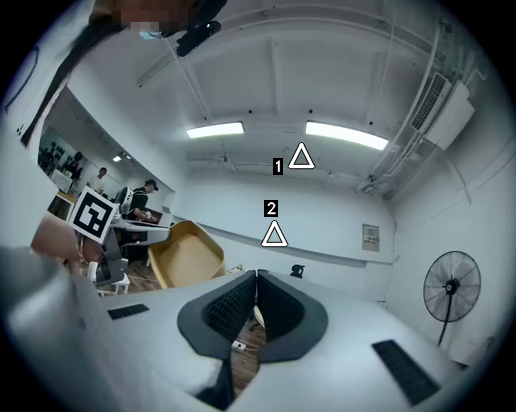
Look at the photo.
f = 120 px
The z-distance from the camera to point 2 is 2.40 meters.
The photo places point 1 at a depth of 2.47 meters.
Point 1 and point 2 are 1.77 meters apart.
